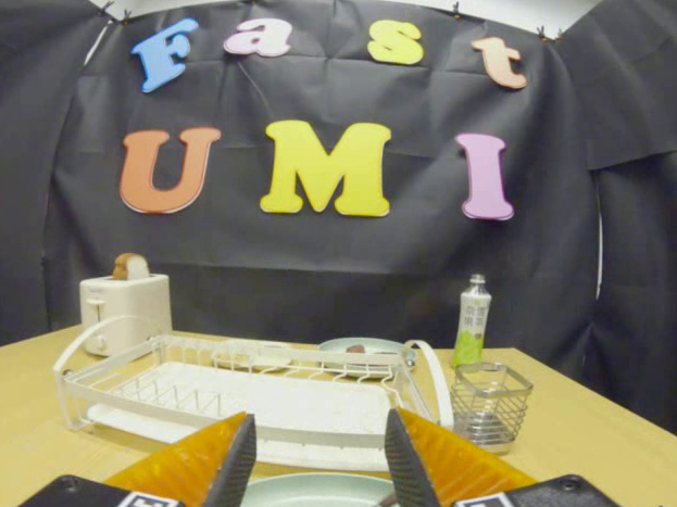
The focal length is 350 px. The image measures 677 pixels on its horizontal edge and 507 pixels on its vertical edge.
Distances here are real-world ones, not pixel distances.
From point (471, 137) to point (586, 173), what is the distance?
45.2cm

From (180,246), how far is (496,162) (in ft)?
3.125

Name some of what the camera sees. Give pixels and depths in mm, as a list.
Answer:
- toaster (125, 307): 528 mm
- bottle (472, 321): 623 mm

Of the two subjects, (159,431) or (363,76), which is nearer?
(159,431)

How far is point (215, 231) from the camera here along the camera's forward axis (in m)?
0.913

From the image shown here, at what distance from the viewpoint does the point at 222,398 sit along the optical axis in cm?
41.7

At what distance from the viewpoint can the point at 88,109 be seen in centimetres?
84.0

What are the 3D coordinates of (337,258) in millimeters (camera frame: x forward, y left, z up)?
(918, 3, -16)

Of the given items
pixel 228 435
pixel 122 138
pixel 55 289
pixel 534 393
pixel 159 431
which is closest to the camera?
pixel 228 435

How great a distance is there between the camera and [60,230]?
32.01 inches

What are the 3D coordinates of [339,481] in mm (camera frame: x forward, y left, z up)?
(222, -3, -208)

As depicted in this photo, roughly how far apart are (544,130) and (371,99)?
591 millimetres

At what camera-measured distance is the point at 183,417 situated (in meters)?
0.253

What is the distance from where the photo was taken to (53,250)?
800 millimetres

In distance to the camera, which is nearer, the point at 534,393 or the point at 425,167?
the point at 534,393

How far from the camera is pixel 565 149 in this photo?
37.29 inches

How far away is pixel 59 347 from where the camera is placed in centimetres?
49.8

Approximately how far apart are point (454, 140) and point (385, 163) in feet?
0.772
